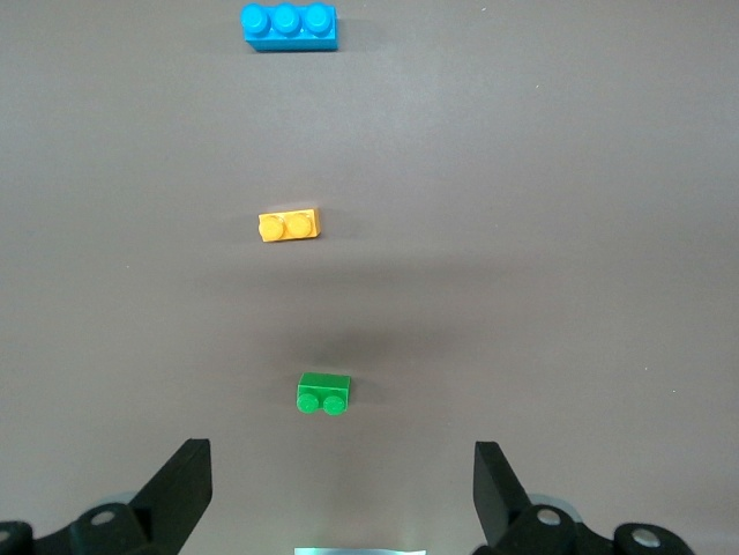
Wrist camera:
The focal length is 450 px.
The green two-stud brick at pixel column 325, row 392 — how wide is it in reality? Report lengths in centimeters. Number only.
6.4

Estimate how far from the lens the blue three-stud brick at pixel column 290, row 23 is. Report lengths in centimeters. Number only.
43.6

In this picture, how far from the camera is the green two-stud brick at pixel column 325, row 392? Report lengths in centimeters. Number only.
55.3

